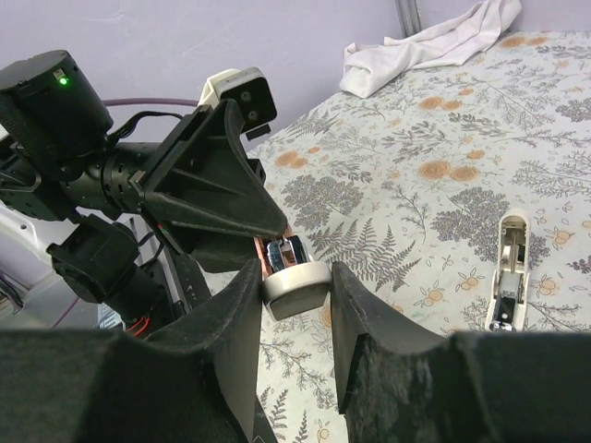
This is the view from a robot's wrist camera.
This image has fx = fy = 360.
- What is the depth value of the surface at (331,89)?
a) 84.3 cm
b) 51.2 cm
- a
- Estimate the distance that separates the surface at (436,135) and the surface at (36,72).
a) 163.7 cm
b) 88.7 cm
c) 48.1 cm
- c
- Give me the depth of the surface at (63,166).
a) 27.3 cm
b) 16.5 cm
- a
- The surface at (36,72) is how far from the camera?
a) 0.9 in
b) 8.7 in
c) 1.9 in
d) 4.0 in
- b
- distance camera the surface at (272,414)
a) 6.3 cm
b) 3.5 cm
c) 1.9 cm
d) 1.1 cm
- a
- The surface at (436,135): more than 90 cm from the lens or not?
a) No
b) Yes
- a
